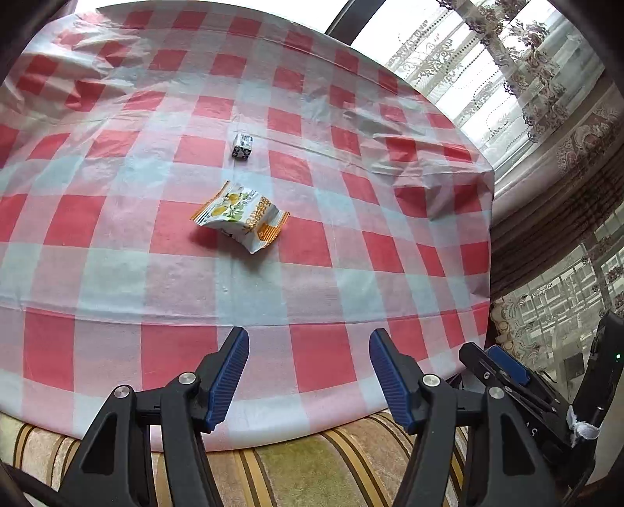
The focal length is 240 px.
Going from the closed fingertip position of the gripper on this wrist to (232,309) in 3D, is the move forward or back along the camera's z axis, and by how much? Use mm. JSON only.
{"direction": "forward", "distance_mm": 41}

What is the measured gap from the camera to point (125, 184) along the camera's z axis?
0.551ft

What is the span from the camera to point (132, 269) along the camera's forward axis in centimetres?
14.6

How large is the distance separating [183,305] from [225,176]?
0.466 ft

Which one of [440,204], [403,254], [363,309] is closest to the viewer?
[363,309]

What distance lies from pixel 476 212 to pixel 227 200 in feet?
1.320

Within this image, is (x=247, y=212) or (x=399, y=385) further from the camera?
(x=247, y=212)

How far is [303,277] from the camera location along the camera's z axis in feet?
0.706

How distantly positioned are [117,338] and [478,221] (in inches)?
19.81

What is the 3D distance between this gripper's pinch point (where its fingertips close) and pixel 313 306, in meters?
0.076

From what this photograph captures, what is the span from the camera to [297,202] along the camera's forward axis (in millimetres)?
257

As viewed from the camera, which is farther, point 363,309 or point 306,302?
point 363,309

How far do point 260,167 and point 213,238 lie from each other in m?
0.115

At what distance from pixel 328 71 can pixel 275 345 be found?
487mm

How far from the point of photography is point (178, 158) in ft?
0.686

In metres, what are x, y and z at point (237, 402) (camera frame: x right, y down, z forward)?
(-0.048, 0.091, 0.142)

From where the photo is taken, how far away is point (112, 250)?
14.2 cm

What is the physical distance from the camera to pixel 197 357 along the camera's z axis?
0.145m

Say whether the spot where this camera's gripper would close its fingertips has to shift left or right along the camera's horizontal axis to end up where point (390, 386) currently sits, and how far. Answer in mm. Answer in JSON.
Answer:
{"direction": "right", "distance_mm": 33}

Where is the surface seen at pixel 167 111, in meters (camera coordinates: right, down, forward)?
(-0.190, -0.213, 0.232)

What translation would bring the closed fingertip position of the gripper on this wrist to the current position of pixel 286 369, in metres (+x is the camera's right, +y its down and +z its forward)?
(-0.016, 0.039, 0.039)

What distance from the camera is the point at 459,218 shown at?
14.25 inches

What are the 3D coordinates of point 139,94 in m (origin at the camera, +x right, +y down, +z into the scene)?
(-0.249, -0.259, 0.218)

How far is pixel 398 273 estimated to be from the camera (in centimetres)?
28.4

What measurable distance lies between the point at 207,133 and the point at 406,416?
1.065ft

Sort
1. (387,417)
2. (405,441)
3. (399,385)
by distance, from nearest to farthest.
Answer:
1. (399,385)
2. (405,441)
3. (387,417)
